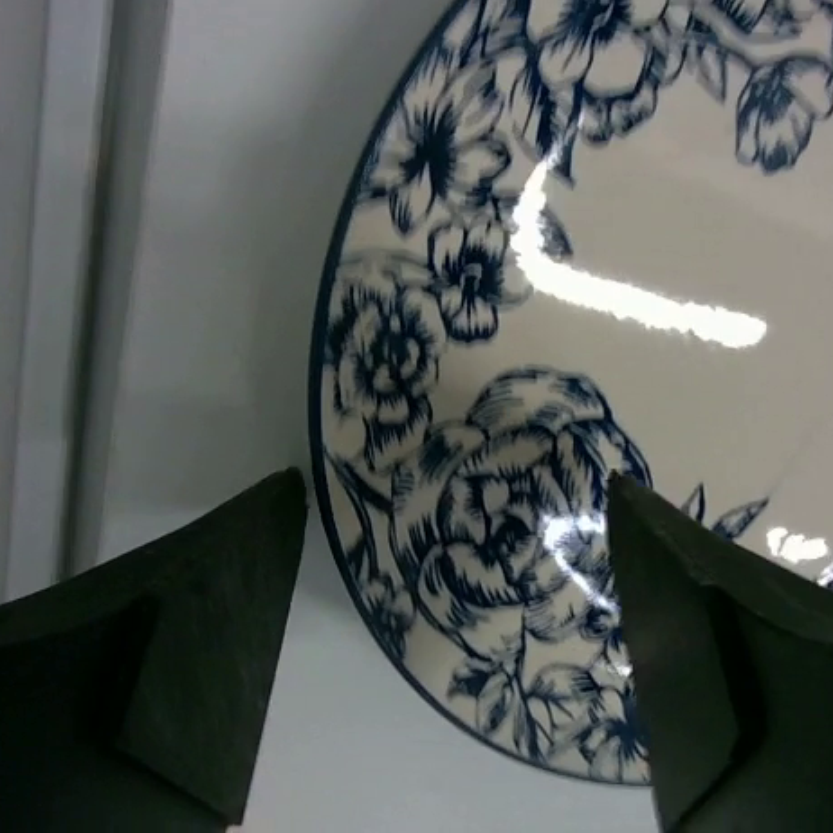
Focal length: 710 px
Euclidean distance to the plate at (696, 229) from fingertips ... 74 mm.
